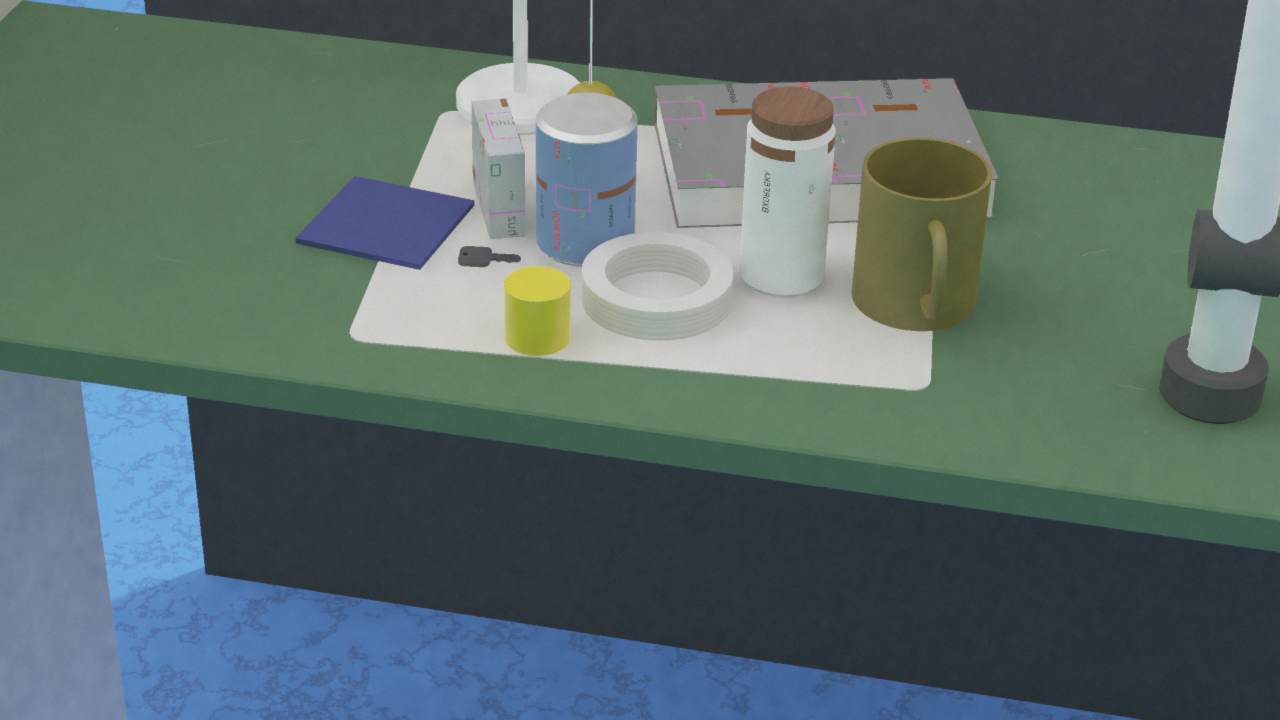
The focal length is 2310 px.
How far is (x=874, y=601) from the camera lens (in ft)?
8.626

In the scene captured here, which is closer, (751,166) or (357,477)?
(751,166)

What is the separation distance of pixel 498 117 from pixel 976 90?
0.673 m

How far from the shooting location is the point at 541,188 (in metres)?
1.690

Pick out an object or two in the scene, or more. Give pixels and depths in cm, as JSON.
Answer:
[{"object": "mug", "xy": [920, 237], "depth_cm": 160.5}, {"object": "key", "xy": [483, 256], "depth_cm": 171.3}]

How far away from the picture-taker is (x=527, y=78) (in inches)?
75.02

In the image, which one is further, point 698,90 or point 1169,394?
point 698,90

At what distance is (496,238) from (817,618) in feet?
3.431

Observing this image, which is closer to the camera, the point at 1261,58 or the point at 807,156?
the point at 1261,58

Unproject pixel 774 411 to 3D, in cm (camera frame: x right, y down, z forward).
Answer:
(9.1, 3.5, 156.4)

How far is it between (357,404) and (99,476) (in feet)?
4.887

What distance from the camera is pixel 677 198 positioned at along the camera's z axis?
176.5 cm

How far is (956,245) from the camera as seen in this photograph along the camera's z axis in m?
1.613

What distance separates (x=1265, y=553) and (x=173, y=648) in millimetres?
1245

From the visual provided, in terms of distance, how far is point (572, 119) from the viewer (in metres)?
1.669

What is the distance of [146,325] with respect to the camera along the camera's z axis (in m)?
1.635

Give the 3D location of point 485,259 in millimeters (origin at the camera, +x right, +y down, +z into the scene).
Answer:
(-114, -74, 1710)

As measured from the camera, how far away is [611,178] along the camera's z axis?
167.0cm
